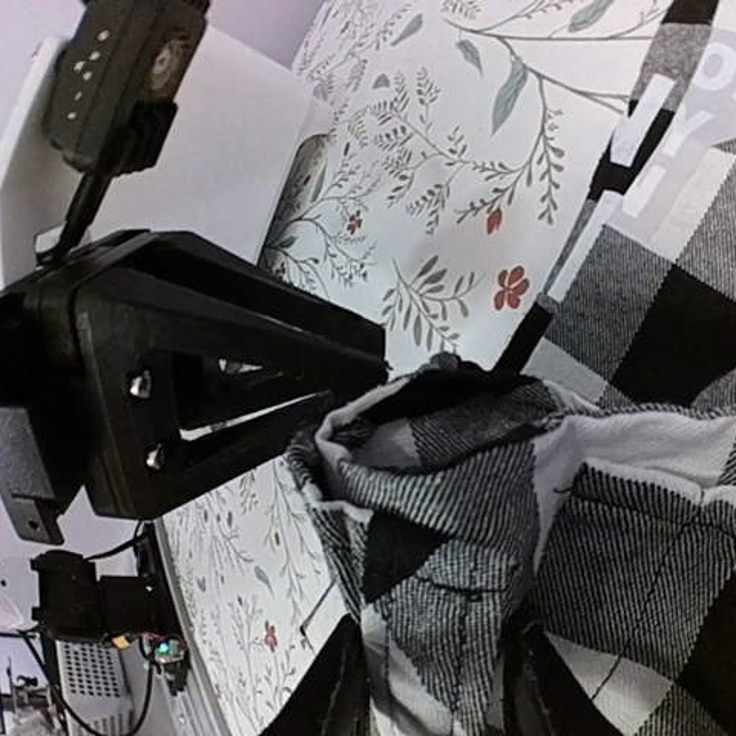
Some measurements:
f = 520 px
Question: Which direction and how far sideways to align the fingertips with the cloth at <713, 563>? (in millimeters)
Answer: right: 52 millimeters

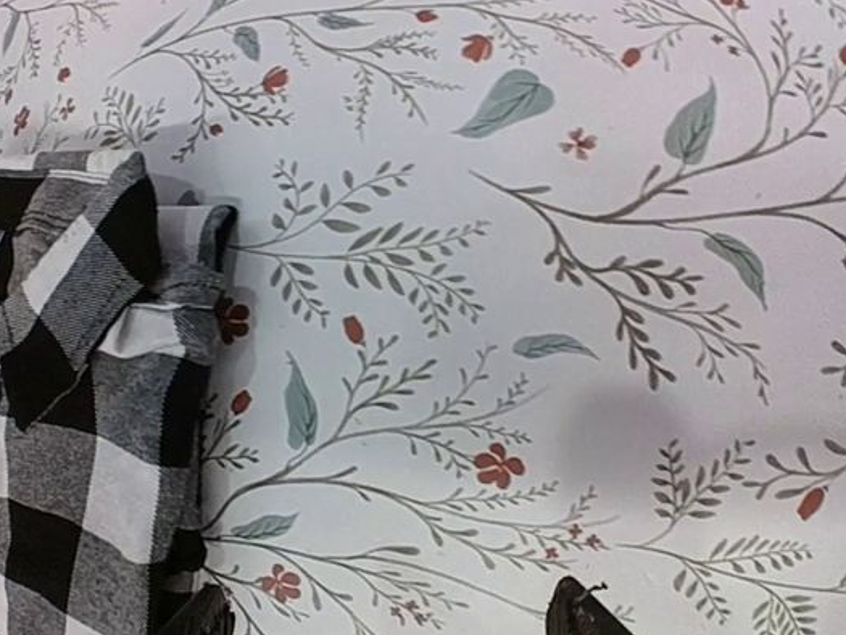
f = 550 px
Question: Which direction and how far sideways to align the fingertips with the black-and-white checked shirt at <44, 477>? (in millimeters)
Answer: left: 126 millimeters

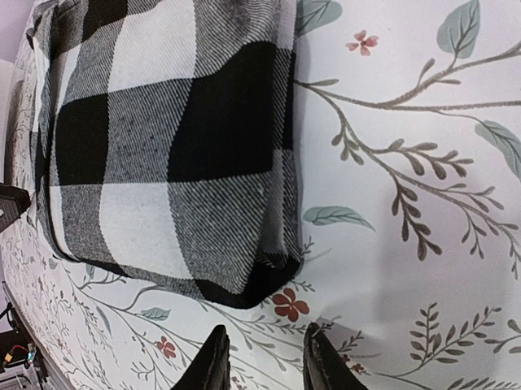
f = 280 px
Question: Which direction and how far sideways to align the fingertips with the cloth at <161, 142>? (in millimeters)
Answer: left: 34 millimeters

